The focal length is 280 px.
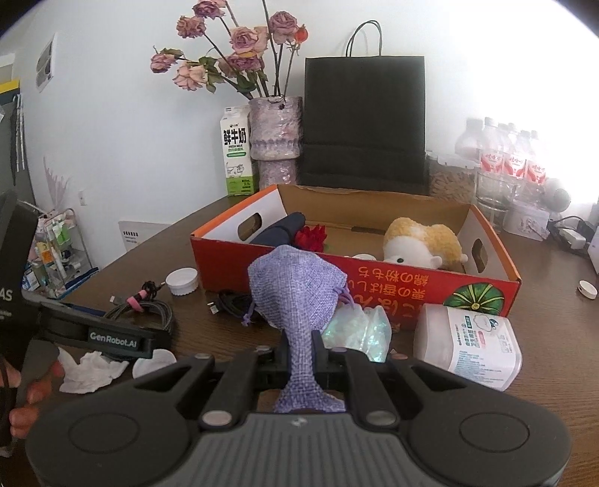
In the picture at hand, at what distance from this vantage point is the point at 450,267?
0.320 metres

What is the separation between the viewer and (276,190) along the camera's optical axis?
0.458 meters

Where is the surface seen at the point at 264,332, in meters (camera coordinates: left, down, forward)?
(0.034, 0.059, 0.259)

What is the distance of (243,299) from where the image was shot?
0.276 m

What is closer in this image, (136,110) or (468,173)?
(468,173)

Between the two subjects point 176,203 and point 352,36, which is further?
point 176,203

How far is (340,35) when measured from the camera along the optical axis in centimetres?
48.1

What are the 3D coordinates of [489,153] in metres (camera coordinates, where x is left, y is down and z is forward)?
(-0.405, -0.250, 0.459)

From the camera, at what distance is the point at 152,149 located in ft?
2.785

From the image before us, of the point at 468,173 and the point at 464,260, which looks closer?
the point at 464,260

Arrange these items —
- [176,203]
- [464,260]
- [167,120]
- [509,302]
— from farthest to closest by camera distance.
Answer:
1. [176,203]
2. [167,120]
3. [464,260]
4. [509,302]

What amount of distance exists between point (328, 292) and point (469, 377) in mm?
126

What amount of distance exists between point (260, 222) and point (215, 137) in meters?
0.504

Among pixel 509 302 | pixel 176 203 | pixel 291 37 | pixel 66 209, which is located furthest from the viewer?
pixel 66 209

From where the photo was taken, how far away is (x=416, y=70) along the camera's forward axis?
388 millimetres

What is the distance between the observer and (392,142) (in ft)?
1.594

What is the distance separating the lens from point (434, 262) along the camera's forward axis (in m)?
0.267

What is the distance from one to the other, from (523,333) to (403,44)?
2.037 ft

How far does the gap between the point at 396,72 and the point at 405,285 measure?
0.446 metres

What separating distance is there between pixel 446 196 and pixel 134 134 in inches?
42.26

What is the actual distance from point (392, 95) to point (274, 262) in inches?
18.84

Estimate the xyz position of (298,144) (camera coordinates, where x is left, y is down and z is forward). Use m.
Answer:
(0.004, -0.284, 0.583)

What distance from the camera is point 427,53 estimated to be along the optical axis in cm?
43.4
